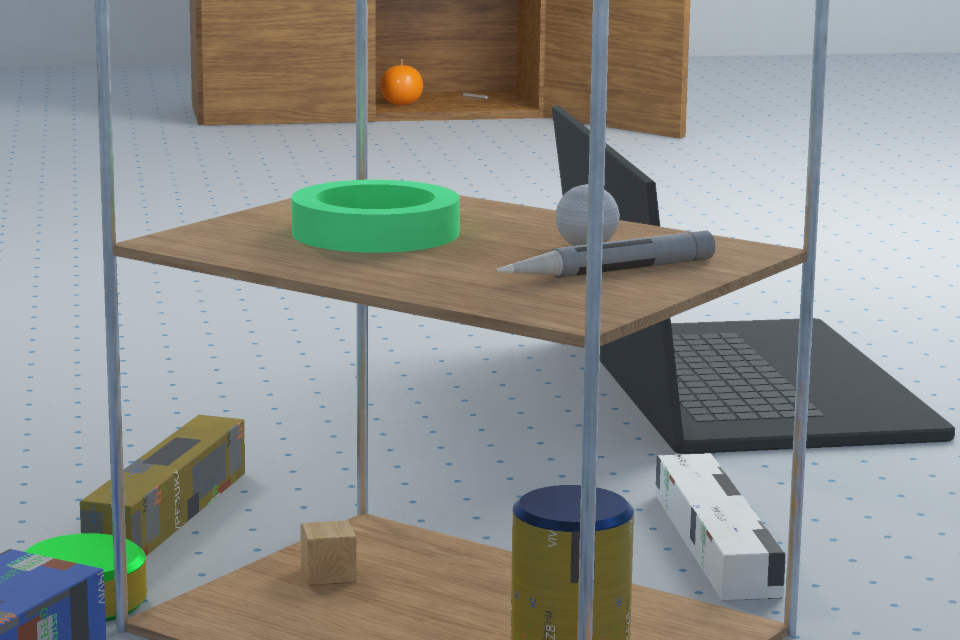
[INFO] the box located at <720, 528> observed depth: 1.54 m.
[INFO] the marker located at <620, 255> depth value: 1.31 m.
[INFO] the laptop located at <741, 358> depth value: 2.03 m.
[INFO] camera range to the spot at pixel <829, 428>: 1.83 m.
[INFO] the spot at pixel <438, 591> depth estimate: 1.49 m.
